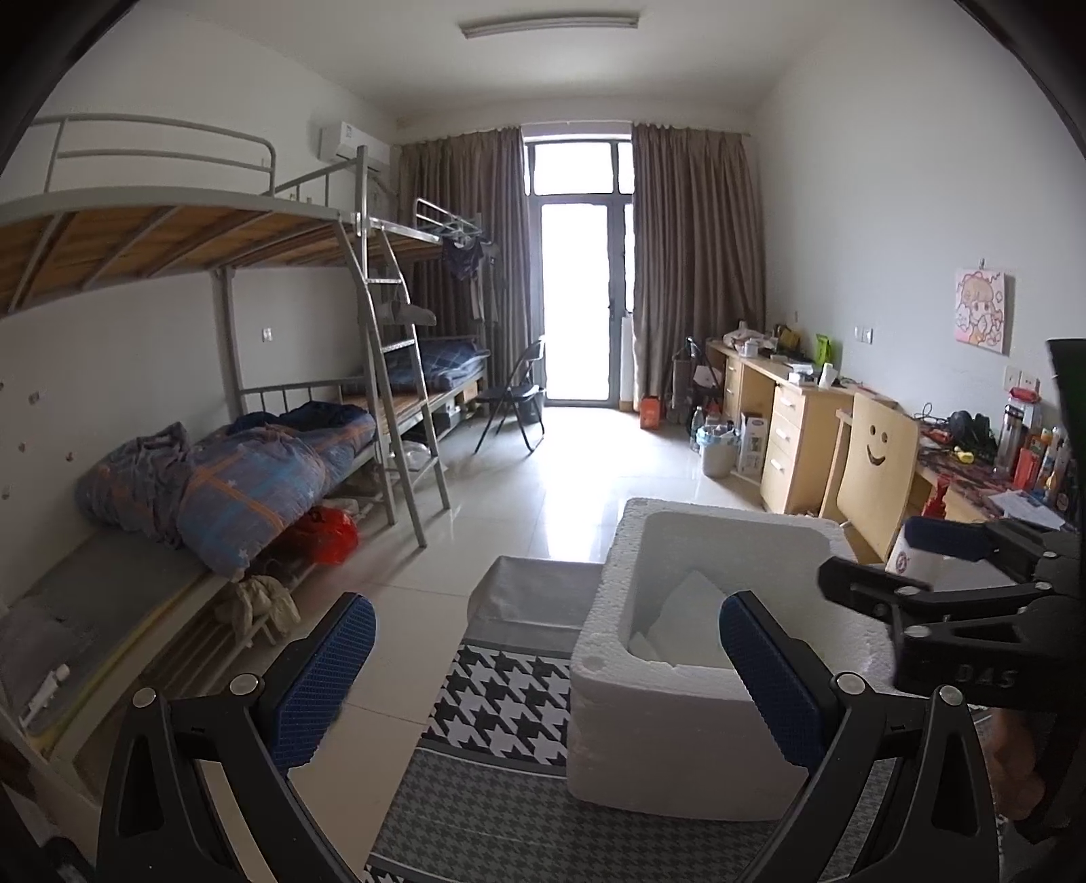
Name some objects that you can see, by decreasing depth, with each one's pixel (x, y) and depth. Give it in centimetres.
brown curtain: [700, 259]; 309.8 cm
plaid blanket: [446, 363]; 306.9 cm
brown curtain: [480, 176]; 301.0 cm
black folding chair: [520, 390]; 294.4 cm
white trash bin: [719, 452]; 243.0 cm
white air conditioner: [341, 140]; 202.9 cm
wooden desk: [802, 420]; 156.6 cm
red plastic bag: [323, 535]; 150.5 cm
wooden chair: [869, 488]; 101.5 cm
white styrofoam box: [654, 737]; 17.0 cm

